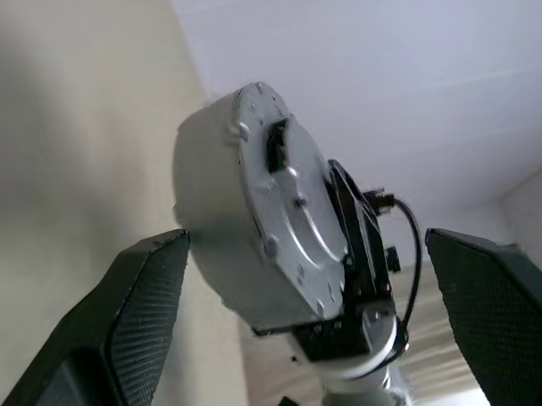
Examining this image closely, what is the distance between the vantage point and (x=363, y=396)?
23.3 centimetres

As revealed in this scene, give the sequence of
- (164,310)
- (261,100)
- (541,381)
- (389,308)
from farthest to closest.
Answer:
(389,308) → (261,100) → (164,310) → (541,381)

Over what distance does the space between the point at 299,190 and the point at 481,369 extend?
0.062m

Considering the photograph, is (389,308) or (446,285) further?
(389,308)

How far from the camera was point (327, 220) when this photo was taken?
12.2cm

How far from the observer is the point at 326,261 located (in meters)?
0.113

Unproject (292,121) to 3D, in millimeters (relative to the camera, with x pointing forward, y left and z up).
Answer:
(124, -7, 28)

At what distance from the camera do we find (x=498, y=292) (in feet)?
0.230

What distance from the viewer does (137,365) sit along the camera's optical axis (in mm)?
66

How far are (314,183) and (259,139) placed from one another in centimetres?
2.9

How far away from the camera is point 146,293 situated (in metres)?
0.071

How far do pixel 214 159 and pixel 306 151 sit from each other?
4.6cm

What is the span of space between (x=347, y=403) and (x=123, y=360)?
22.2cm

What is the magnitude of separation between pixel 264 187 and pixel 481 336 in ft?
0.203

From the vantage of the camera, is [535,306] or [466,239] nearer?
[535,306]

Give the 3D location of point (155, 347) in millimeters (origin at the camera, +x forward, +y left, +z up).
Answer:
(76, 25, -32)

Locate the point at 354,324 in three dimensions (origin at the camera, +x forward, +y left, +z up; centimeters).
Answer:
(17.0, -4.0, -5.9)

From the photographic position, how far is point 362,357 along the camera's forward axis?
7.12 inches

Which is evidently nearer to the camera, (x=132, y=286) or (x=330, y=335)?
(x=132, y=286)

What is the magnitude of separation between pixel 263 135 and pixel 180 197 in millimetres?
32

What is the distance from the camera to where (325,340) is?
7.06 inches

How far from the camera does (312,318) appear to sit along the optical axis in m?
0.102

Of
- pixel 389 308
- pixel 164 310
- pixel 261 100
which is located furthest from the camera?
pixel 389 308
